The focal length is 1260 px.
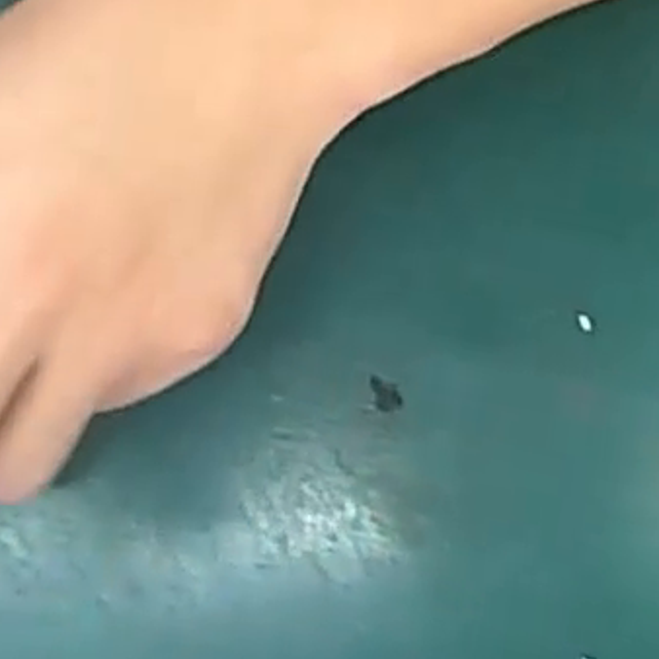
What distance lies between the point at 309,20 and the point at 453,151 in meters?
0.091

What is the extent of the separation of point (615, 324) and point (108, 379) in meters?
0.136

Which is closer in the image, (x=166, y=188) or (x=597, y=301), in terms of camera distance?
(x=166, y=188)

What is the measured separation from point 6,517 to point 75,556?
1.9 cm

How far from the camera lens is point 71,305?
25.1 centimetres

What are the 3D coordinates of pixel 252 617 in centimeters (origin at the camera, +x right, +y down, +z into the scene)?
(-2.0, 7.1, 32.6)

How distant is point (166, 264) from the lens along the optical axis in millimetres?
257

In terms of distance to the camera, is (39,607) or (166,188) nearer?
(166,188)

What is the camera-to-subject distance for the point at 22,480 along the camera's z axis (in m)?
0.268

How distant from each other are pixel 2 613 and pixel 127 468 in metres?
0.044

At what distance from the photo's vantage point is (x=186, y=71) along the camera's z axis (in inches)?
9.98

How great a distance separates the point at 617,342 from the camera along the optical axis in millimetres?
329

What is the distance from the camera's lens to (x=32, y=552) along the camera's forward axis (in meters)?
0.303

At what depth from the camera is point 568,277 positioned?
33.3 centimetres

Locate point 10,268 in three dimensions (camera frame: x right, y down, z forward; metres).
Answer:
(-0.063, -0.012, 0.245)

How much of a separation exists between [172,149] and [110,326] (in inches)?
1.51

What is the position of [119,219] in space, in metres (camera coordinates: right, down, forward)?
(-0.042, -0.022, 0.250)

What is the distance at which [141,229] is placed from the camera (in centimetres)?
25.2

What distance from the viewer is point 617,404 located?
326 mm

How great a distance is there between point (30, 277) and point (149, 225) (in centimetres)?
2.6
